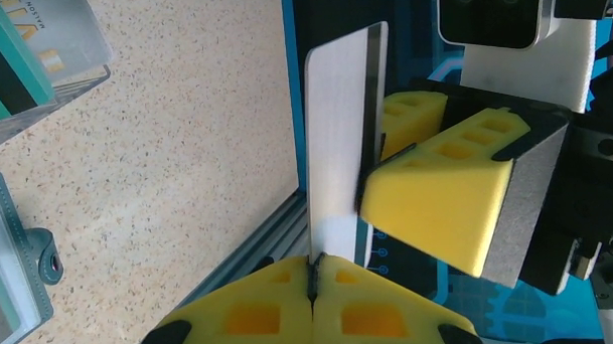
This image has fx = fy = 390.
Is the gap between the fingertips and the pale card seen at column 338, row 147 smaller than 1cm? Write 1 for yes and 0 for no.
0

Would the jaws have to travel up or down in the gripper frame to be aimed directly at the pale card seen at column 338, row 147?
up

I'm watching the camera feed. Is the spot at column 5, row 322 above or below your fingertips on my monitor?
below

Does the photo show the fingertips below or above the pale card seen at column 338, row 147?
below

